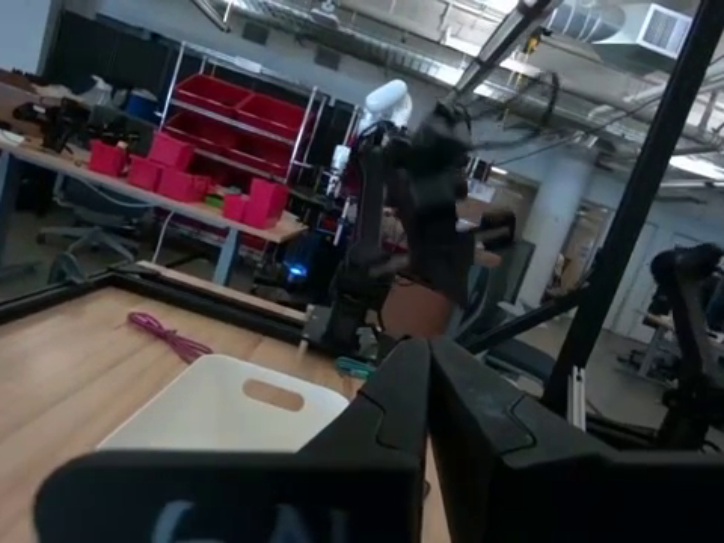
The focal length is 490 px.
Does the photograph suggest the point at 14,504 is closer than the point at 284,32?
Yes

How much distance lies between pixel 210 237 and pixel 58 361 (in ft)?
10.24

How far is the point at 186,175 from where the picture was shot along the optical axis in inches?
89.86

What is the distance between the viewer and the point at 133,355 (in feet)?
2.01

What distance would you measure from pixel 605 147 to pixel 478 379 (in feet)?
18.29

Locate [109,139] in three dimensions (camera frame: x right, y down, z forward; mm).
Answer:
(-1315, -688, 2607)

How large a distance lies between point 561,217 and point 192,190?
381.4cm

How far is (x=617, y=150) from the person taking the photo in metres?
4.84

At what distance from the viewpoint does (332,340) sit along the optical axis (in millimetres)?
798

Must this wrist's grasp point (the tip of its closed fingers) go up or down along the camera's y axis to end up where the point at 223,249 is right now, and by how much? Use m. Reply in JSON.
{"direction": "up", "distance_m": 0.137}

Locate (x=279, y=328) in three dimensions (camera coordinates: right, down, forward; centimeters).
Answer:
(-13.6, 9.5, 82.5)

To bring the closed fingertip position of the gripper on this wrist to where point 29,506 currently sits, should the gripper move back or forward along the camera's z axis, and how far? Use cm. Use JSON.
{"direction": "forward", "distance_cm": 23.8}

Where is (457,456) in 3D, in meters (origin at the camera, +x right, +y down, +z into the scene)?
(0.016, 0.030, 0.079)

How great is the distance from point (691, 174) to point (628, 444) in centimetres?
490.8

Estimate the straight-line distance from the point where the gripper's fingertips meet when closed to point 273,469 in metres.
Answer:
0.08

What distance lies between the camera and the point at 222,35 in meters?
4.84

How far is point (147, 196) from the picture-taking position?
87.75 inches

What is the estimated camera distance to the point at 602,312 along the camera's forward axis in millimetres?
772

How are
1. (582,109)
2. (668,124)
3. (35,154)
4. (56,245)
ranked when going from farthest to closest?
(582,109)
(56,245)
(35,154)
(668,124)

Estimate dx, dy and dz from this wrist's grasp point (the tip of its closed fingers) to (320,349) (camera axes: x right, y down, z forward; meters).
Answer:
(-0.083, 0.109, 0.704)

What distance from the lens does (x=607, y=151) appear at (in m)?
4.89

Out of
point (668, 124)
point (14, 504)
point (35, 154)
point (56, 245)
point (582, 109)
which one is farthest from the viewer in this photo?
point (582, 109)

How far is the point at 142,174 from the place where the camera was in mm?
2302

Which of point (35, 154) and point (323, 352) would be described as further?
point (35, 154)

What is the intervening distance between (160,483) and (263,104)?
4.47 m

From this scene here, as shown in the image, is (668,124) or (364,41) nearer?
(668,124)

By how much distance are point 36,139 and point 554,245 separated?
431.1 cm
